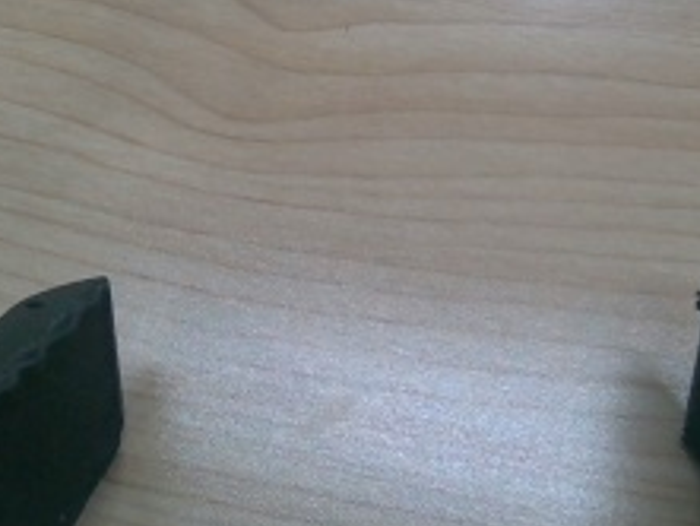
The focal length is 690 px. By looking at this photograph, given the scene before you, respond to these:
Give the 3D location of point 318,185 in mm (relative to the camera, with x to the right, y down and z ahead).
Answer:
(-6, -14, 122)

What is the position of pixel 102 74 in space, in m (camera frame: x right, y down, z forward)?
(-0.048, -0.037, 0.135)

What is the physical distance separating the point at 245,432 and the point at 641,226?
7.5 centimetres

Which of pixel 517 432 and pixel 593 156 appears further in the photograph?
pixel 593 156

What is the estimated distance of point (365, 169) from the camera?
4.88 inches

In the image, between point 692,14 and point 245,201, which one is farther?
point 692,14

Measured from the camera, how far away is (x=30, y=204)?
12.0 centimetres

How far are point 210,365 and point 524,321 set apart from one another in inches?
1.96

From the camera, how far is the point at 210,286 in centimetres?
11.2

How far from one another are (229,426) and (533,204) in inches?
2.51

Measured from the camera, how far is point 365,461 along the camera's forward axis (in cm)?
9.9

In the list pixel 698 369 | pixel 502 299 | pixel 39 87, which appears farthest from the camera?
pixel 39 87

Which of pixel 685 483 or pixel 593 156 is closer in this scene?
pixel 685 483

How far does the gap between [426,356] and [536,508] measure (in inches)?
1.06

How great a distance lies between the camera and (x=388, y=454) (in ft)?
0.326

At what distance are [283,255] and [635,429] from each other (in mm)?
61

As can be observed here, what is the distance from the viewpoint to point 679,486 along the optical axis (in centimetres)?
9.8

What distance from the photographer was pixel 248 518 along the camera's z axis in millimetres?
95

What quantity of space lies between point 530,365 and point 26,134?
99 mm

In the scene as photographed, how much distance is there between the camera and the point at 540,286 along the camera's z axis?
113mm

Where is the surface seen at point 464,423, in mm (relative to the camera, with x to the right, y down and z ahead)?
(17, 24, 102)

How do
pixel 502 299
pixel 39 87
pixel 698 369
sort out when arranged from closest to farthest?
pixel 698 369
pixel 502 299
pixel 39 87

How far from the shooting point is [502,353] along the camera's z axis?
107mm
